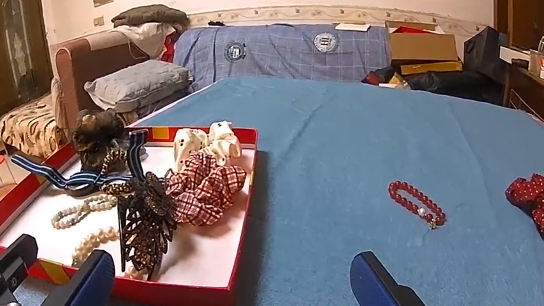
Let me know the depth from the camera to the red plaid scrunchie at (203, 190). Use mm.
approximately 267mm
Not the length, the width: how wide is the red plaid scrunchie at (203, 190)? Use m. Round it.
approximately 0.07m
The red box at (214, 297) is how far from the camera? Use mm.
approximately 181mm
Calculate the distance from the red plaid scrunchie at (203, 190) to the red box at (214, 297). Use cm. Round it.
approximately 11cm
